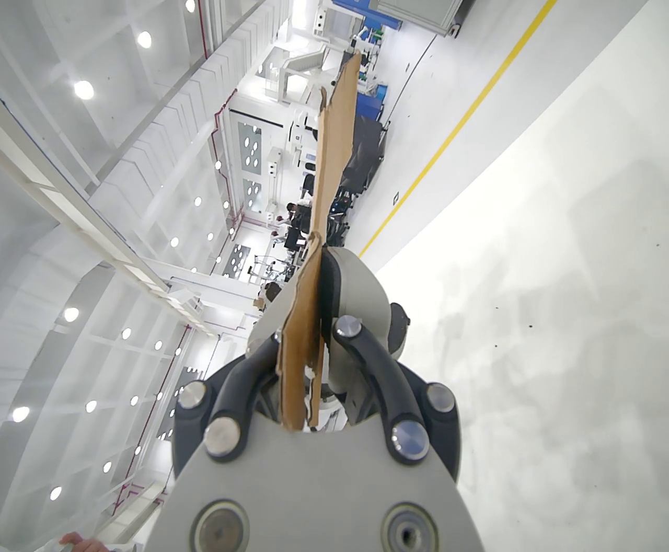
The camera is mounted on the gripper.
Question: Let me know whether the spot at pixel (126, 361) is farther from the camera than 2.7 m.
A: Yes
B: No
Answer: A

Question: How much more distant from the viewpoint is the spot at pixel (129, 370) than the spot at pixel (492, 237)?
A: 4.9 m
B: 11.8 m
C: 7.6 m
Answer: A

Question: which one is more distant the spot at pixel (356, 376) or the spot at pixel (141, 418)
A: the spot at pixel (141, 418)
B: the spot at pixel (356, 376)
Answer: A

